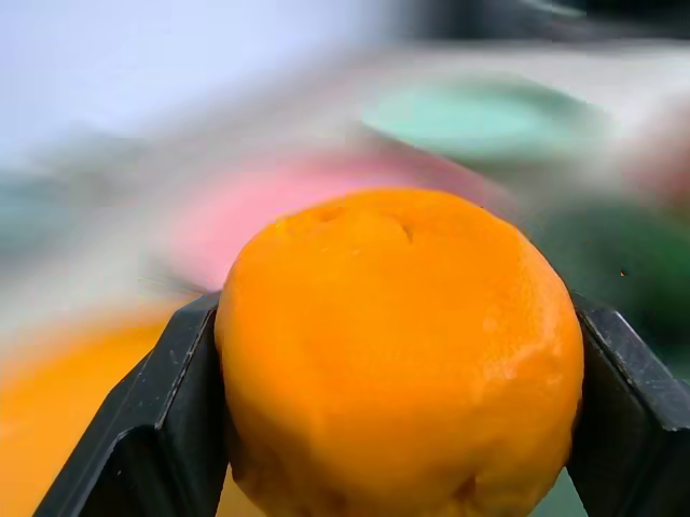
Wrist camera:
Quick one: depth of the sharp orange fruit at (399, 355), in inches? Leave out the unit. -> 2.3
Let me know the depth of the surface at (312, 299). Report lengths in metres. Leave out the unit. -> 0.063
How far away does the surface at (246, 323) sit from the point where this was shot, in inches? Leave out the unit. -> 2.5
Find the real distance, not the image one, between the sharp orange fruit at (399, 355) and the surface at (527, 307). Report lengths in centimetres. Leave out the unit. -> 2.1
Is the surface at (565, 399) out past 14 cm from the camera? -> No
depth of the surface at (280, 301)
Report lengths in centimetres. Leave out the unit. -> 6.4
